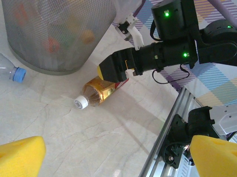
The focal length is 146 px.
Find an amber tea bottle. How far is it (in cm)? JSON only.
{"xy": [97, 92], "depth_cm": 36.1}
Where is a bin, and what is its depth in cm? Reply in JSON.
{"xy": [56, 41], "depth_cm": 28.9}
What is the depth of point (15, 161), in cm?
6.7
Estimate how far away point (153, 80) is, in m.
0.61
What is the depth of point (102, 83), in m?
0.38
